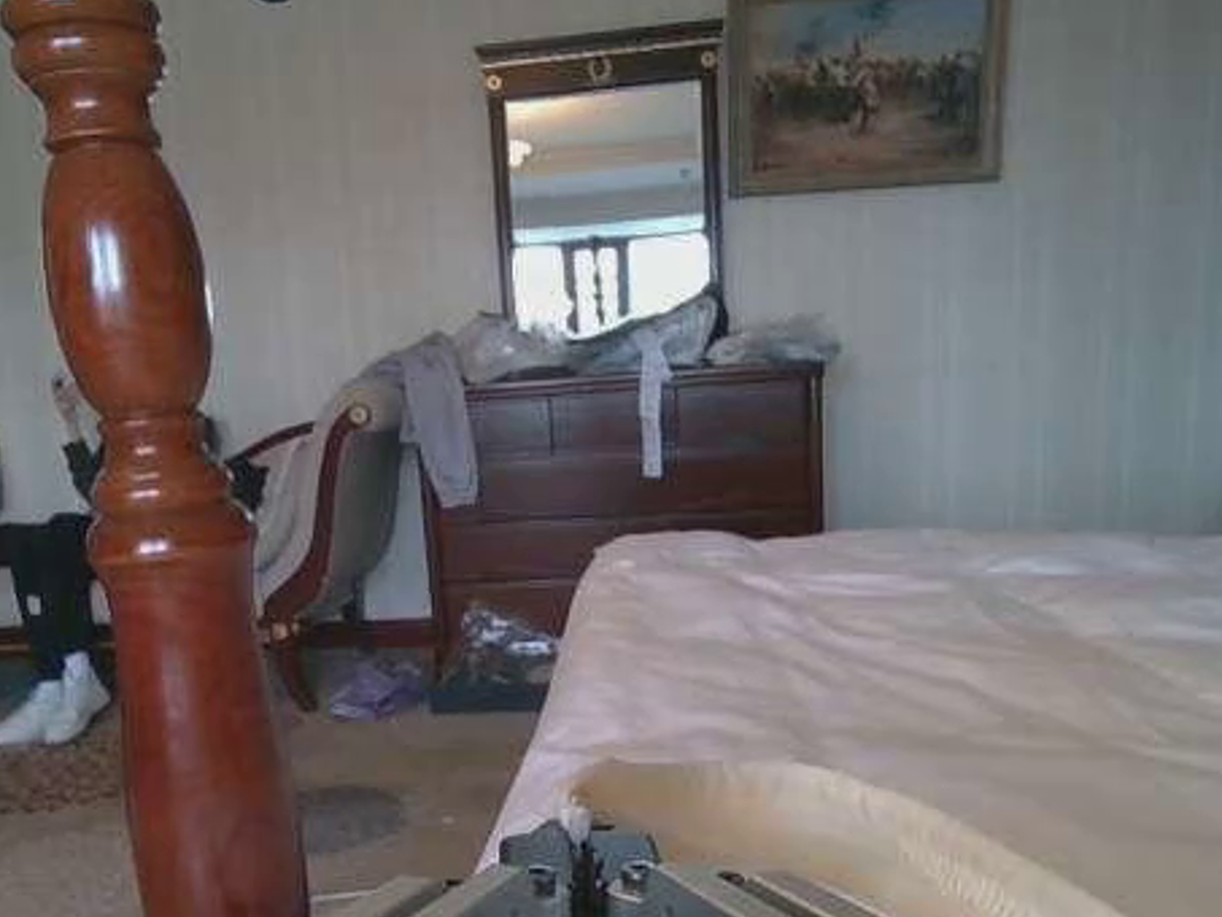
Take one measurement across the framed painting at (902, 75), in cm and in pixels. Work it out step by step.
Actual size ≈ 80.6 cm
Edge pixels: (733, 86), (1005, 69)
Apparent size = √((1005 - 733)² + (86 - 69)²) = 273 px
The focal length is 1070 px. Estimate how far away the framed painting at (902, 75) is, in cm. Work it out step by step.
Distance from the camera = focal length · actual size / apparent size = 1070 · 80.6 / 273 = 315.9 cm
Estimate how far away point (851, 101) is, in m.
3.241
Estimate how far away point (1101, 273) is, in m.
3.265
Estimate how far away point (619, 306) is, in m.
3.422
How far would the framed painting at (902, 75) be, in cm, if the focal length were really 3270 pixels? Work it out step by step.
Distance from the camera = focal length · actual size / apparent size = 3270 · 80.6 / 273 = 965.4 cm
